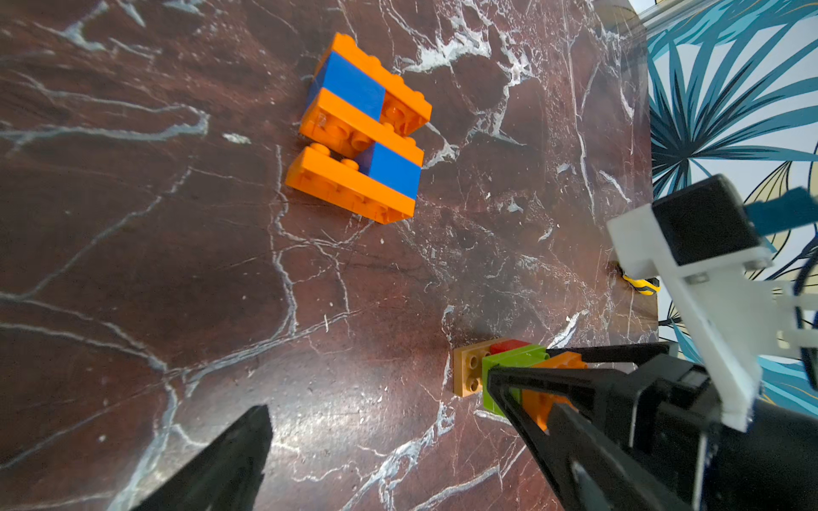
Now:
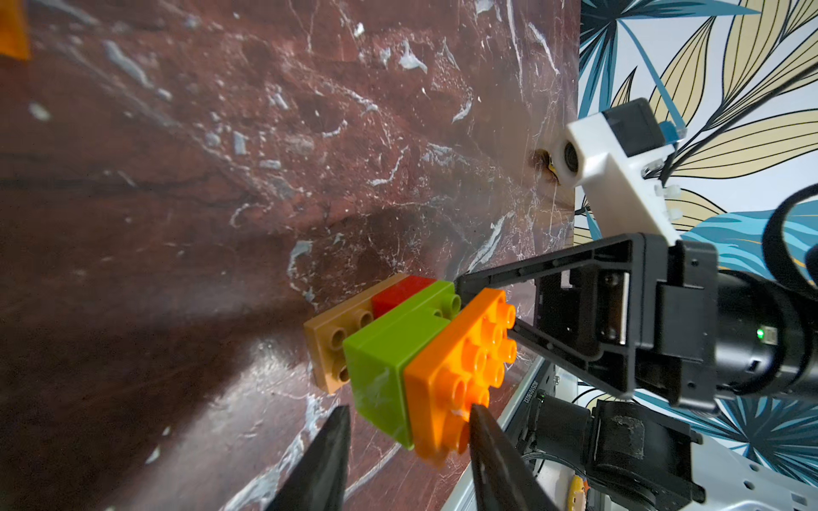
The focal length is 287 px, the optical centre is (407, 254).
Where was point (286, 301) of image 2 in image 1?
[438, 337]
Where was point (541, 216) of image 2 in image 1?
[617, 319]
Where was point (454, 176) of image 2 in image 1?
[538, 277]
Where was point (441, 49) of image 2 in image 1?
[532, 198]
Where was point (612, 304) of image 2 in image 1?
moved
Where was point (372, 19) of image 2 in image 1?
[495, 189]
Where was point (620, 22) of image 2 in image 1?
[692, 161]
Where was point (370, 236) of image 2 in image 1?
[482, 309]
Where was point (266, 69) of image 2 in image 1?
[447, 219]
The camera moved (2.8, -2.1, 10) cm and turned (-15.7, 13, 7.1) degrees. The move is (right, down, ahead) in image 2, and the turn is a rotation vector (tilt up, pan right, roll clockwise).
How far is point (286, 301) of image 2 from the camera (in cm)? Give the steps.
Same point in image 1: (438, 337)
Lens distortion: small
With the camera's turn undone = (438, 337) rotated by (15.7, -13, -7.1) degrees = (377, 256)
Parallax in x = 377 − 286 = 91 px
Pixels from centre = 377 − 407 = -30 px
Depth = (focal length × move right − pixels from centre × move ahead) / parallax = (287 × 2.8 − (-30) × 10) / 91 = (803.6 − (-300)) / 91 = 1103.6 / 91 = 12.1 cm
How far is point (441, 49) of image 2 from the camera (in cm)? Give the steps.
Same point in image 1: (532, 198)
Lens distortion: small, but non-square pixels can throw off triangulation
Depth ≈ 18.9 cm
